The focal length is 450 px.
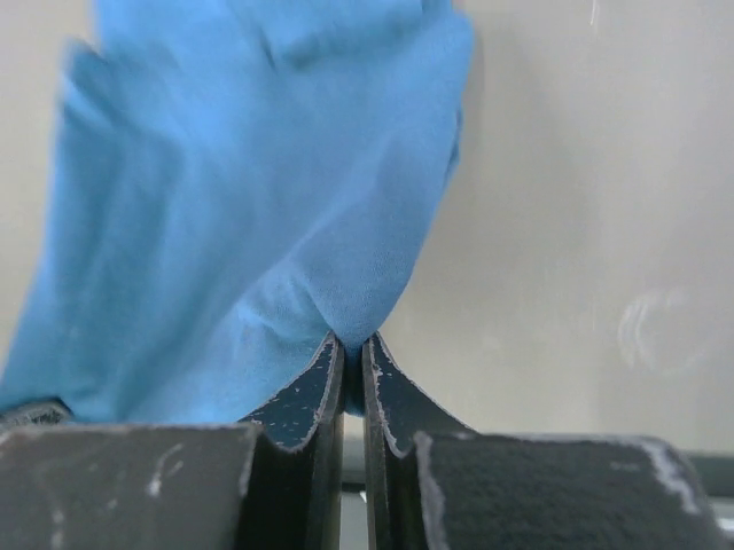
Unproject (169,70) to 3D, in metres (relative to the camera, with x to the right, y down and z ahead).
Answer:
(-0.119, -0.125, 0.267)

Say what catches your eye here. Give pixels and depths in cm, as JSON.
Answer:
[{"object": "cloth", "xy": [252, 218], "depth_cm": 24.1}]

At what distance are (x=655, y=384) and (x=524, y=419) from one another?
7.3 centimetres

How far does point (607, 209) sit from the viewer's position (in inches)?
9.33

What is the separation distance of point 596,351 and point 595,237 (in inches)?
2.51

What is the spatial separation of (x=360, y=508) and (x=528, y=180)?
22.8cm

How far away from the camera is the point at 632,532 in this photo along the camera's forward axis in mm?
30

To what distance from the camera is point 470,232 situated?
25.4 centimetres

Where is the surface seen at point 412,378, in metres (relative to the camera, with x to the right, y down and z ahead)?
(0.028, 0.061, 0.276)

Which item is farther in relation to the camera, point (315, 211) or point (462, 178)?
point (462, 178)

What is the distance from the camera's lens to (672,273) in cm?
23.5

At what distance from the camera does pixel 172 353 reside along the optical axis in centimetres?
25.2

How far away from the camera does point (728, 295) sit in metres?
0.231

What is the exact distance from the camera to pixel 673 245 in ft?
0.765

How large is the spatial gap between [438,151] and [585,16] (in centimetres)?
10.5

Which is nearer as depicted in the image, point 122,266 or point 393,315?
point 122,266

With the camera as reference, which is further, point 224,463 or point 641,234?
point 641,234

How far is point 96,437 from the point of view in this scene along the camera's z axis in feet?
0.111
